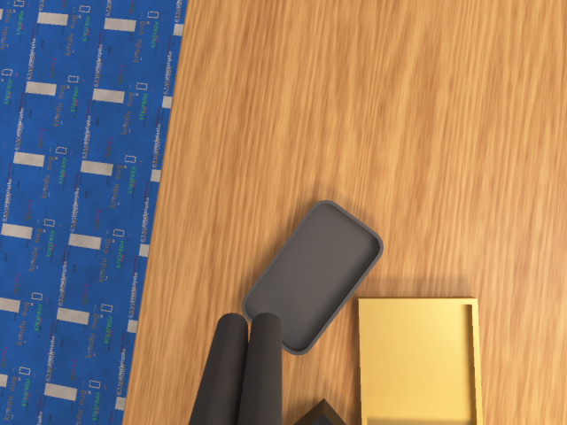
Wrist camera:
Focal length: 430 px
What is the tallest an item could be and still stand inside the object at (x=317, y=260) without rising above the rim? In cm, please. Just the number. 0.9
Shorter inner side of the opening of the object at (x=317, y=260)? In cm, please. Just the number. 5.5
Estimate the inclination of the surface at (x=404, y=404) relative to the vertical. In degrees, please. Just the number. 90
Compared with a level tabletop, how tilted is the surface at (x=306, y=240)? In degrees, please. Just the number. 0
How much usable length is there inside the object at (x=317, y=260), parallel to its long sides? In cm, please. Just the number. 10.0
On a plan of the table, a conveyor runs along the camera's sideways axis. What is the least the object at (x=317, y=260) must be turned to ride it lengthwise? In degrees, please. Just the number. 53
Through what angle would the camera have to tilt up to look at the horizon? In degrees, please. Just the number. 83
